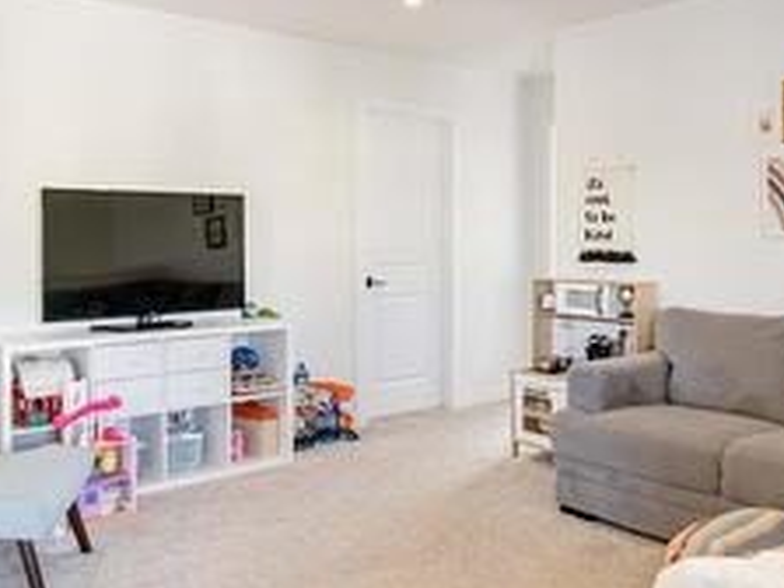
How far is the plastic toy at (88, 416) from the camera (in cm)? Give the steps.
Edge pixels: (57, 437), (124, 403)
Real size ≈ 33.7 cm
Size in the image = sqrt((124 - 57)^2 + (437 - 403)^2) = 75 px
Focal length ≈ 790 px
Depth = focal length * real size / size in the image = 790 * 33.7 / 75 = 355.0 cm
